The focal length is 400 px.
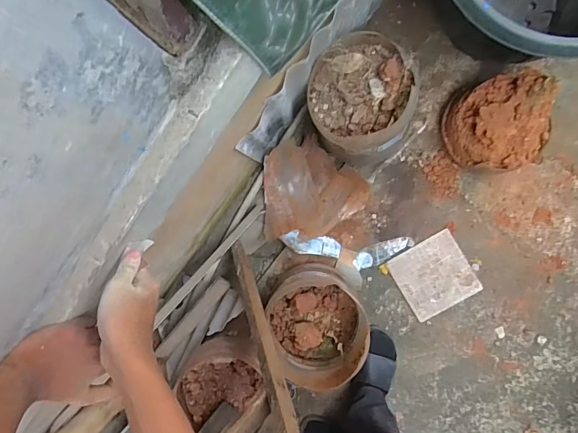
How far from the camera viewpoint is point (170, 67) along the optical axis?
0.39 metres

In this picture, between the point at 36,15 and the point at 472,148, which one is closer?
the point at 36,15

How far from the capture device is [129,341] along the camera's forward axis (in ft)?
1.29

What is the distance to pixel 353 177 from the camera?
107.3cm

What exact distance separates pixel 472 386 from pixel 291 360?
555 millimetres

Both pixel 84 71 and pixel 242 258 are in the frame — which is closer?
pixel 84 71

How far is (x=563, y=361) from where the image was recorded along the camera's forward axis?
1.14m

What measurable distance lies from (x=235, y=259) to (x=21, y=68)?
0.89 m

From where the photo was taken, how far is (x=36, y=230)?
0.35 metres

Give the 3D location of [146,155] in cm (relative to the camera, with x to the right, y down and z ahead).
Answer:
(-15.8, -6.8, 44.8)

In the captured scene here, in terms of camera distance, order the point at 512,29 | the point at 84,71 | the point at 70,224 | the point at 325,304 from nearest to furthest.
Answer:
the point at 84,71
the point at 70,224
the point at 512,29
the point at 325,304

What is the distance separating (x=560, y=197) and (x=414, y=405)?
728mm

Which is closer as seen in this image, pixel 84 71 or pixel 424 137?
pixel 84 71

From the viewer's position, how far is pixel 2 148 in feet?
0.87

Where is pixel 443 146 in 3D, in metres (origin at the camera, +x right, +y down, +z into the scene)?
(0.438, -0.198, 1.145)

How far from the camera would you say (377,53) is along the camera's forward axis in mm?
921

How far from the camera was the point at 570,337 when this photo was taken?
3.741ft

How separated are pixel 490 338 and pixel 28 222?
1.19m

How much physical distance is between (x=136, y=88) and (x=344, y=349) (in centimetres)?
86.4

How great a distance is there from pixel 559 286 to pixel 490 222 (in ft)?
0.86

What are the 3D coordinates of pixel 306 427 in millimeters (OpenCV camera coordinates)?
(51, 625, 1199)

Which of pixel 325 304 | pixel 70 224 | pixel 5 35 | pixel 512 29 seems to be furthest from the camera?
pixel 325 304

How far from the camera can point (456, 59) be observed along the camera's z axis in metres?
1.16
